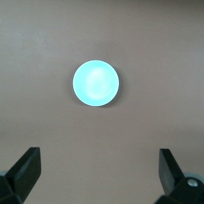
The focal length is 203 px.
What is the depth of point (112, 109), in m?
0.570
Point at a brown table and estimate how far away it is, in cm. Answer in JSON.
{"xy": [198, 58], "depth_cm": 56.5}
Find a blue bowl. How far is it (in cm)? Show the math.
Location: (95, 84)
Opposite edges: (79, 66), (112, 99)
Apparent size = sqrt((112 - 79)^2 + (99 - 66)^2) = 47 px
True size: about 12.4 cm
Depth = focal length * true size / apparent size = 203 * 12.4 / 47 = 53.6 cm
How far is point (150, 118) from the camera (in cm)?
56.6
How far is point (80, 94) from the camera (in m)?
0.547
